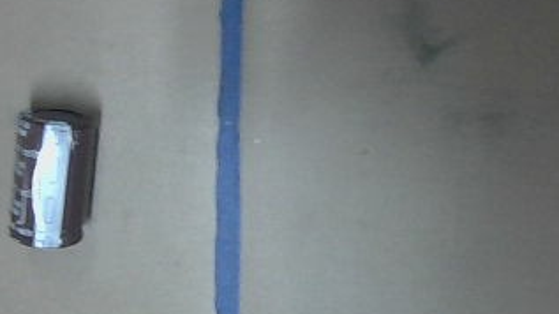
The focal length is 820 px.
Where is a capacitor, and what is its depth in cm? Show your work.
Pixel: (53, 170)
Endpoints: (49, 247), (58, 109)
Size in pixels = √((58 - 49)² + (247 - 109)²) = 138 px
Physical size ≈ 5.5 cm
Distance from the camera = focal length · physical size / size in pixels = 820 · 5.5 / 138 = 32.7 cm
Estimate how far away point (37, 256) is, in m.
0.357
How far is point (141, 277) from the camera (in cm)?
35.7
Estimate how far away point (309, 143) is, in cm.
33.9
